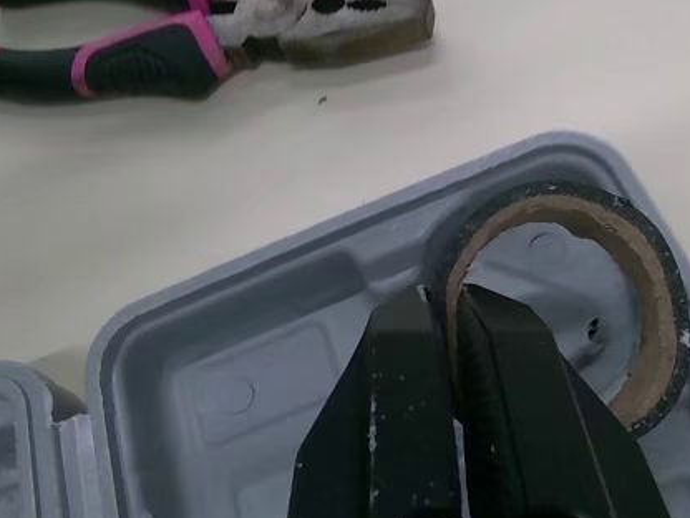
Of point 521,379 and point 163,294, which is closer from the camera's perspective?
point 521,379

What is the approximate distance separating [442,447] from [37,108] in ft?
0.607

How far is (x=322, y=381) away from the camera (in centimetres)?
13.8

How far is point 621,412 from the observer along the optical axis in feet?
0.310

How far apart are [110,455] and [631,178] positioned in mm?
114

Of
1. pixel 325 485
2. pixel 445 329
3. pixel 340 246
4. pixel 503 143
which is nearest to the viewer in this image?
pixel 325 485

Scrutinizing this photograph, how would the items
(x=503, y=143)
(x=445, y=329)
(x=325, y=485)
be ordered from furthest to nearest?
(x=503, y=143), (x=445, y=329), (x=325, y=485)

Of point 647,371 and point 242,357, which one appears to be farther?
point 242,357

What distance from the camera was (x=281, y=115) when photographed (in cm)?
17.7

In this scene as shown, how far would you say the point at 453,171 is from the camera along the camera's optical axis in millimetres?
132

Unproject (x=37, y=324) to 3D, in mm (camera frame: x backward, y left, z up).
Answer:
(-171, 78, -17)

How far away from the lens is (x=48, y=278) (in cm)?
17.6

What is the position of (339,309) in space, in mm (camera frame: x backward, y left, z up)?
(-143, 1, -11)

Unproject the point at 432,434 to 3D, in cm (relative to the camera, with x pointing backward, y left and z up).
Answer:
(-6.2, -0.8, -1.7)

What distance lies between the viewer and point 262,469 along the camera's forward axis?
0.440 ft

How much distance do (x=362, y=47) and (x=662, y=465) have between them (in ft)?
0.397

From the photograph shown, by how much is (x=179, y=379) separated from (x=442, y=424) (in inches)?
3.78

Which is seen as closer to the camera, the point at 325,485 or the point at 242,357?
the point at 325,485

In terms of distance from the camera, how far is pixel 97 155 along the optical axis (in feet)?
0.616

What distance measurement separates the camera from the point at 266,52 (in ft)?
0.589

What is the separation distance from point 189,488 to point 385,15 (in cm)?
12.1

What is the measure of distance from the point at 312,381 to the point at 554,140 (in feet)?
0.233

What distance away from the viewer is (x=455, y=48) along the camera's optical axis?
0.561ft
